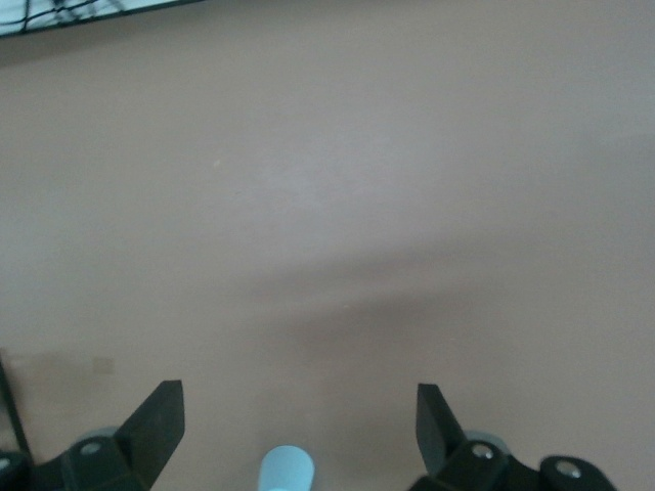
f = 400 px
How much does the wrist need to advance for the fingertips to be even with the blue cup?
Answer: 32.1 cm
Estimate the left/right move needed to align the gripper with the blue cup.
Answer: Left 4.5 cm
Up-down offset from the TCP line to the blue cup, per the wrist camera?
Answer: Down 27.2 cm
